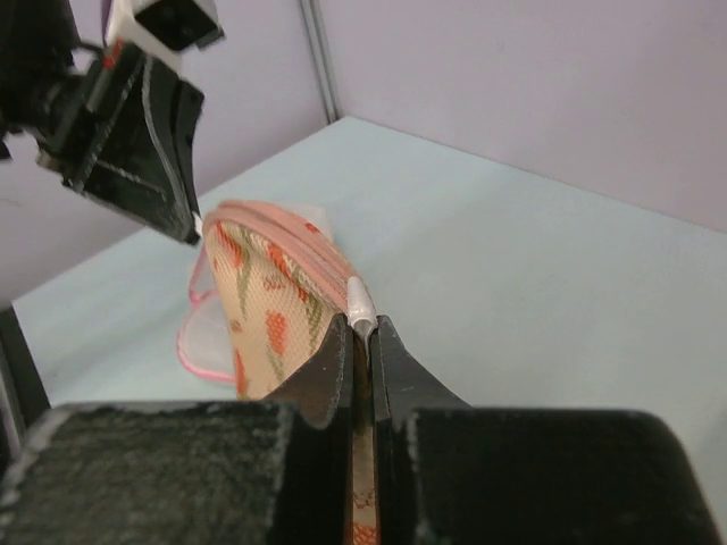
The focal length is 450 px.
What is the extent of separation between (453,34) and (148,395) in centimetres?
64.2

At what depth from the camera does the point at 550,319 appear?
1.584ft

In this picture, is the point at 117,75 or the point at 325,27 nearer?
the point at 117,75

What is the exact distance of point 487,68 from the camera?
647mm

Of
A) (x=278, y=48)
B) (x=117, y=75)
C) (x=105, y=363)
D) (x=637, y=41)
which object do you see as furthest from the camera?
(x=278, y=48)

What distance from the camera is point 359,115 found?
937mm

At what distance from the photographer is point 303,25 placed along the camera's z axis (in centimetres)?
85.2

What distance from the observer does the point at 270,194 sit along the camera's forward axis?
0.777 m

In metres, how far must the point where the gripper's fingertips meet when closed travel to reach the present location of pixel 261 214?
0.070

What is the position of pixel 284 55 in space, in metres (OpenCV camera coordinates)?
(-0.163, -0.427, 0.854)

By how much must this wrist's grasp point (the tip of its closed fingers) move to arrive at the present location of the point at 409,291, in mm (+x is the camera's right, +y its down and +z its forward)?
(52, 3, 402)

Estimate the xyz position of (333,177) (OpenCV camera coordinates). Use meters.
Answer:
(-0.062, -0.173, 0.785)

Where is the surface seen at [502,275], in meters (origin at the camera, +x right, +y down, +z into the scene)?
(0.164, 0.000, 0.545)

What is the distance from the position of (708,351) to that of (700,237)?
0.177 meters

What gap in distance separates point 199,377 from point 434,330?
0.895 feet

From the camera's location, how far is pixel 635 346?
1.442ft

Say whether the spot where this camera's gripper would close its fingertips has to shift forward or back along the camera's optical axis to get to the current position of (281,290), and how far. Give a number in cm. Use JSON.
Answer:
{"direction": "forward", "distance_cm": 3.6}

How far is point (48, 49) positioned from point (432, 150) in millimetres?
606

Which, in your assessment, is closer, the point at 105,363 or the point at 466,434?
the point at 466,434

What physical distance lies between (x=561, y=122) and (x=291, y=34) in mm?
539

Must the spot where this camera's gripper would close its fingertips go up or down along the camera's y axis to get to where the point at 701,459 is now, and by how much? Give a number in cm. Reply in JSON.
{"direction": "down", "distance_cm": 13.2}

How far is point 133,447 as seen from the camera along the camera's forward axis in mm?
33

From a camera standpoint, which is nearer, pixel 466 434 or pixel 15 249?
pixel 466 434

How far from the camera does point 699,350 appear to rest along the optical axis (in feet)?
1.395

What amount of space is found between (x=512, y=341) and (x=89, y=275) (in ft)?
2.107

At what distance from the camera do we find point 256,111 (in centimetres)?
86.7

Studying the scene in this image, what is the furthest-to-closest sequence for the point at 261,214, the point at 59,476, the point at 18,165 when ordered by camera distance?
the point at 18,165 > the point at 261,214 > the point at 59,476
